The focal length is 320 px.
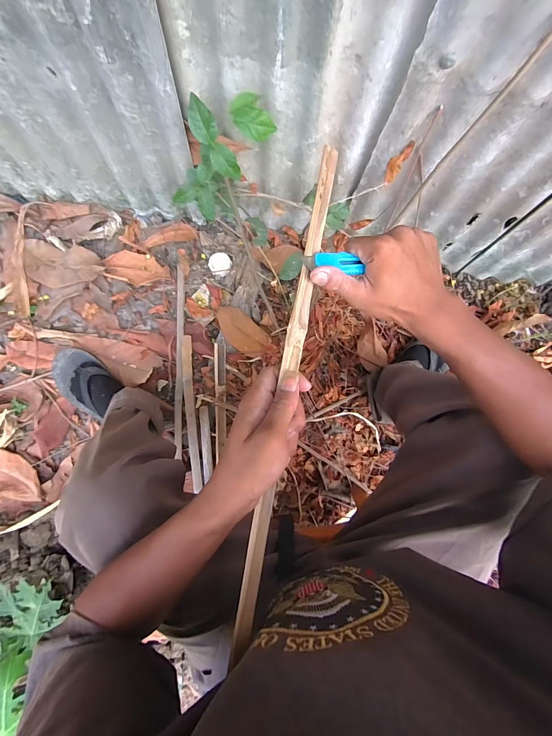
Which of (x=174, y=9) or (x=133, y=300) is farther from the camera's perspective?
(x=133, y=300)

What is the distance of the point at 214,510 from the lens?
253 mm

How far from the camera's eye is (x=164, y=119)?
1.796ft

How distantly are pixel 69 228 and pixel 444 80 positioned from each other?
2.770 ft

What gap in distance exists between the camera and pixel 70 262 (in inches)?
31.09

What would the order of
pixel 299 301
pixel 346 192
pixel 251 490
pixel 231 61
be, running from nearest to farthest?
pixel 251 490, pixel 299 301, pixel 231 61, pixel 346 192

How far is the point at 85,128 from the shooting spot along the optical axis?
59.6 cm

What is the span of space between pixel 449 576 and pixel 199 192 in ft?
2.33

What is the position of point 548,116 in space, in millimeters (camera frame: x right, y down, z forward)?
(408, -377, 477)

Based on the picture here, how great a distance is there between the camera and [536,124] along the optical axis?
490 millimetres

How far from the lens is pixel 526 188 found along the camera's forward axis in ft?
1.98

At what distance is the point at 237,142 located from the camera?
602mm

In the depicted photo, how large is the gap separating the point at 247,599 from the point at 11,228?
99.8 centimetres

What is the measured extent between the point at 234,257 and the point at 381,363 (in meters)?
0.47

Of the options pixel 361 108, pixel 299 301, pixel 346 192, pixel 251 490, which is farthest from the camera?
pixel 346 192

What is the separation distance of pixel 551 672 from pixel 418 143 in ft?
2.22

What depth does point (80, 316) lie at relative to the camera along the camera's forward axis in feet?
2.64

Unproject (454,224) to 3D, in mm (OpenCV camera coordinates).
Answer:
(404, -327, 723)

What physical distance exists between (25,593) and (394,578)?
0.55 metres

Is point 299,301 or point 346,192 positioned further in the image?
point 346,192

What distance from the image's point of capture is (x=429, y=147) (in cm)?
55.3

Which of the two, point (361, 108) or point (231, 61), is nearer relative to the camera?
point (231, 61)

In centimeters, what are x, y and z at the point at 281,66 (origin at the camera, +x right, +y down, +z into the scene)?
(0.8, -45.5, 48.0)
